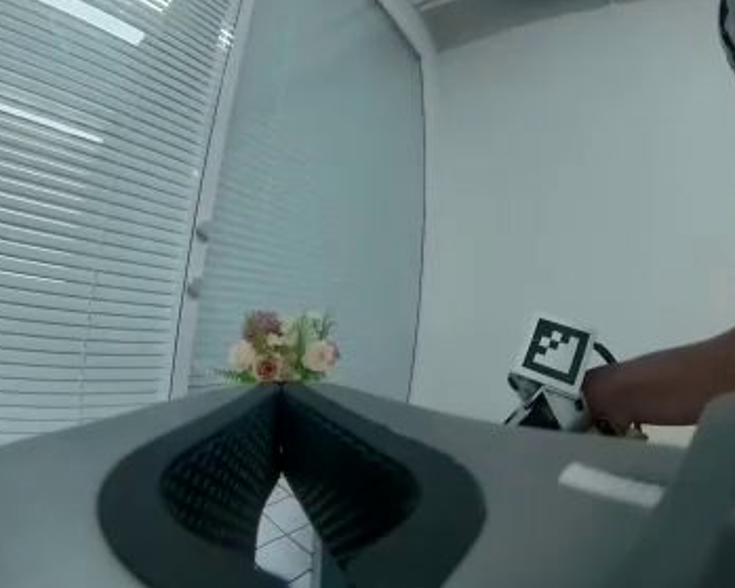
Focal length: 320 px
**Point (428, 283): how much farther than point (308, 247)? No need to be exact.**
71 cm

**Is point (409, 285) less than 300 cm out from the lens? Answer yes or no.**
yes

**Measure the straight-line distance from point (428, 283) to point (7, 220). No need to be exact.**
148 cm

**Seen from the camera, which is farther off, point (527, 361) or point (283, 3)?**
point (283, 3)

